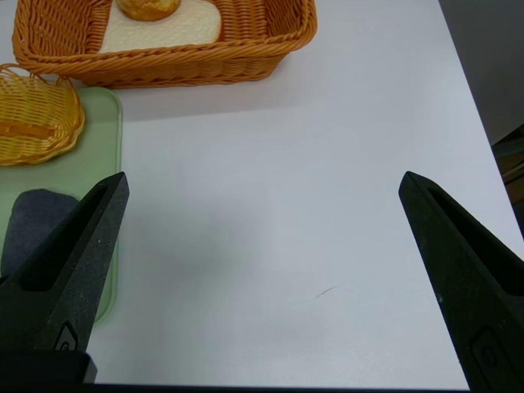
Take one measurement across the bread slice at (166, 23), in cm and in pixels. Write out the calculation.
Actual size: about 12.8 cm
Edge pixels: (106, 27), (220, 20)
Size in the image = sqrt((220 - 106)^2 + (27 - 20)^2) = 114 px
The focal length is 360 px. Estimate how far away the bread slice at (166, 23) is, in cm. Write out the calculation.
Distance = focal length * actual size / size in the image = 360 * 12.8 / 114 = 40.4 cm
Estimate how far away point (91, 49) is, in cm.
43.0
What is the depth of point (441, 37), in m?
0.438
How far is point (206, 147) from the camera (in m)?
0.393
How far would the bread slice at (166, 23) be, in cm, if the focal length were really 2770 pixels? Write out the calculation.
Distance = focal length * actual size / size in the image = 2770 * 12.8 / 114 = 311.0 cm
